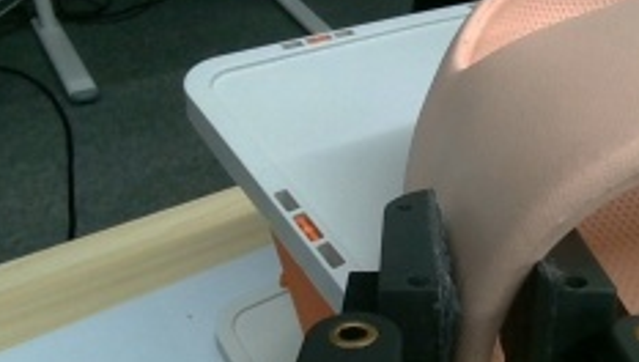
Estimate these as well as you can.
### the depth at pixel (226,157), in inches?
Roughly 8.5 inches from the viewpoint.

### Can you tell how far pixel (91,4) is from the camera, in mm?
That's 2034 millimeters.

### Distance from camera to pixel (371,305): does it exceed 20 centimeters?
no

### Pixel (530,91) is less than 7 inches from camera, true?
yes

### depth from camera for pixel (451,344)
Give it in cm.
Close to 8.1 centimeters.

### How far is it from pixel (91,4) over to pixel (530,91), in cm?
It's about 214.8 centimeters.

